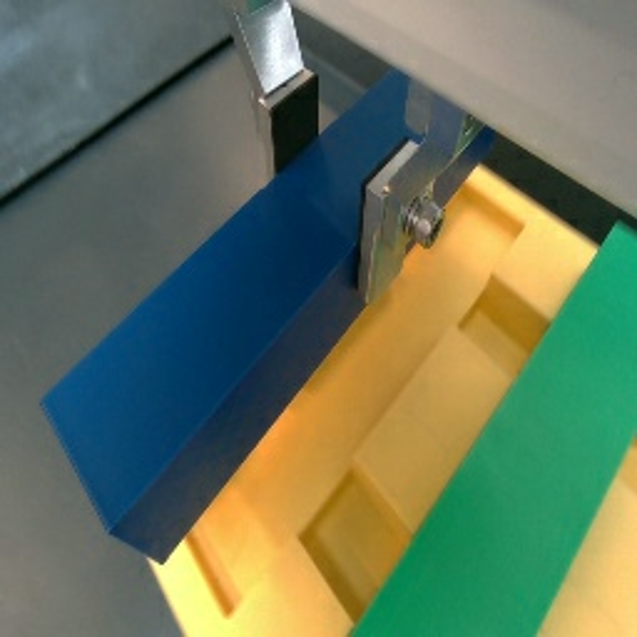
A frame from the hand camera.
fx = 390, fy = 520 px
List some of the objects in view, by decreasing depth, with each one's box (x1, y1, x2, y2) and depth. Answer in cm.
yellow plastic tray: [154, 169, 637, 637]; 17.1 cm
green rectangular block: [353, 226, 637, 637]; 12.1 cm

